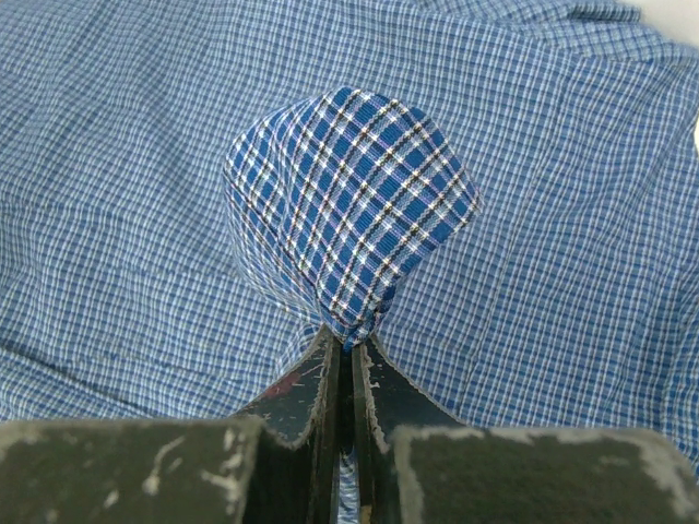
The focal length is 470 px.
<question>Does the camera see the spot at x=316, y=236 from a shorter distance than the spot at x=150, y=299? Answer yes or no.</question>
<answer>Yes.</answer>
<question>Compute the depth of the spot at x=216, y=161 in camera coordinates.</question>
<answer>Around 14.8 inches.</answer>
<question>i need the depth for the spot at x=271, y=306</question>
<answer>Around 13.4 inches.</answer>
